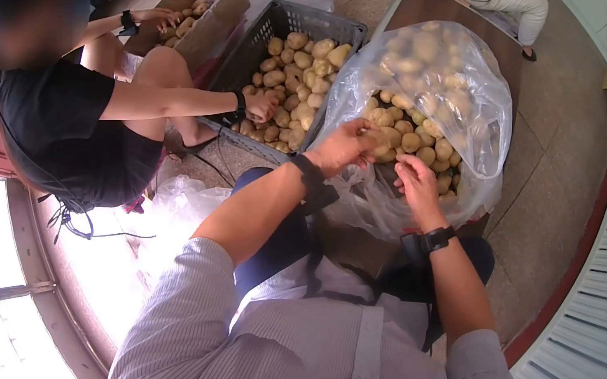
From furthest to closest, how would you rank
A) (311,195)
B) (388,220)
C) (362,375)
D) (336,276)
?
(388,220) → (336,276) → (311,195) → (362,375)

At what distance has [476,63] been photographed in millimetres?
477

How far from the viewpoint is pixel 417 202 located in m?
0.427

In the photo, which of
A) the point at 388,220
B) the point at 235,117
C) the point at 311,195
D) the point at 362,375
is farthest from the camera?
the point at 235,117

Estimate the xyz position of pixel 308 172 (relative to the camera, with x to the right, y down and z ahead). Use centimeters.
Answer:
(0.8, -2.8, 42.3)

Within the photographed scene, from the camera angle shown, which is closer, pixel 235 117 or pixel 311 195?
pixel 311 195

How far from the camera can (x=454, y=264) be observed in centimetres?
36.5

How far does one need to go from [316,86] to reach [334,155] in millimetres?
451

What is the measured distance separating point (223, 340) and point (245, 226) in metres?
0.167

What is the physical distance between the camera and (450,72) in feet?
1.719

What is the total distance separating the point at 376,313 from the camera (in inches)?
12.07

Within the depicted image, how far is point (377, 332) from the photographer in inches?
11.04

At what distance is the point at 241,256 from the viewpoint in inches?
14.29

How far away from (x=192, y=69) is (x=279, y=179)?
0.578 metres

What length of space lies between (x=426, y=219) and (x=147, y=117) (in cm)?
63.4

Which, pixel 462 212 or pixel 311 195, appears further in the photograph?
pixel 462 212

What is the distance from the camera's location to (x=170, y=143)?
92.4 centimetres

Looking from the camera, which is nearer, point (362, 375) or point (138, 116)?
point (362, 375)

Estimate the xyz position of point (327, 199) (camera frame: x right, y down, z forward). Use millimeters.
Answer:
(42, 17, 439)

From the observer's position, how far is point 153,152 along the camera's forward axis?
635mm

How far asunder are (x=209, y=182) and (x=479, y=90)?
0.926 metres

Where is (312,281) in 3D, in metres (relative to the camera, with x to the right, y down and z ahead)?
(0.015, 0.165, 0.434)

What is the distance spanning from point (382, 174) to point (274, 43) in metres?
0.600
